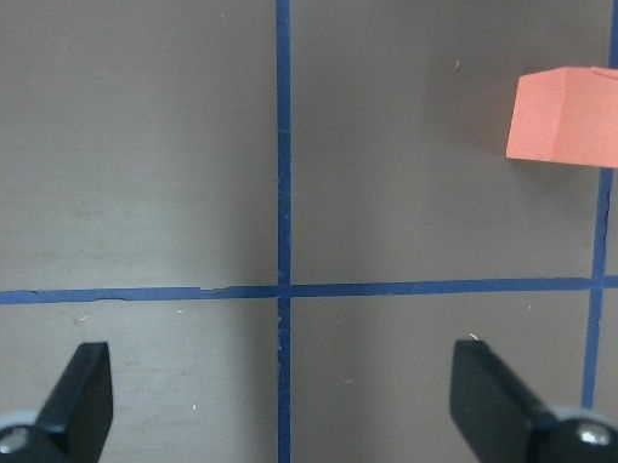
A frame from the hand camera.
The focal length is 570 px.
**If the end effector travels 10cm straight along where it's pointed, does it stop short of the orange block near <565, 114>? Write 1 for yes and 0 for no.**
1

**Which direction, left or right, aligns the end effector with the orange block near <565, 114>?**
Right.

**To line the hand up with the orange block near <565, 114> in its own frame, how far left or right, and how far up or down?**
19.0cm to the right, 6.2cm up.

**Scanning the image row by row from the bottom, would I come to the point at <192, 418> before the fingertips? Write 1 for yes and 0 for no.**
1.

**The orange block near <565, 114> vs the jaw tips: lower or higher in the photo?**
Higher.

